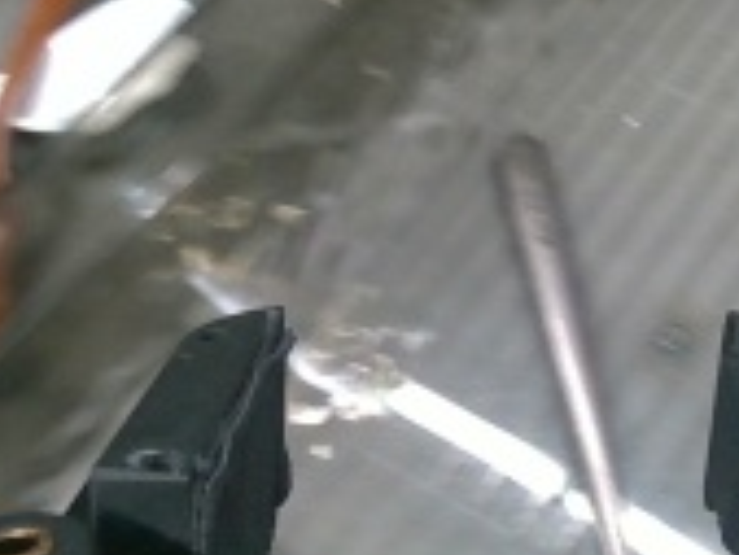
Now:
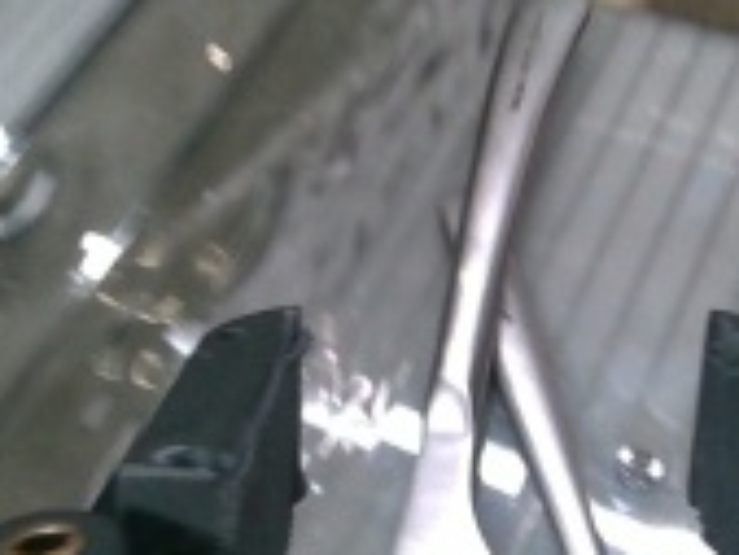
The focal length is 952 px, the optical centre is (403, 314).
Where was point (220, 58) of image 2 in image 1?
out of view
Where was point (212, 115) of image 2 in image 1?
[361, 7]
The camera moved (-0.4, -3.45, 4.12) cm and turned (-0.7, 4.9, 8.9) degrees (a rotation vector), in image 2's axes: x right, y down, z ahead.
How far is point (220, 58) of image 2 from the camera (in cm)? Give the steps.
In image 1: out of view, so can't triangulate
Estimated depth ≈ 18.2 cm
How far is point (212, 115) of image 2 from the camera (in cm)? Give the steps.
In image 1: (361, 7)
Lens distortion: small
With the camera's turn undone = (361, 7) rotated by (0.7, -4.9, -8.9) degrees = (230, 8)
Disparity in y = 8 - 115 = -107 px
Pixels from centre = 8 - 314 = -306 px
Depth = (focal length · move down - pixels from centre · move ahead) / disparity = (952 · (-3.45) - (-306) · 4.12) / (-107) = (-3284.4 - (-1260.72)) / (-107) = -2023.68 / (-107) = 18.9 cm
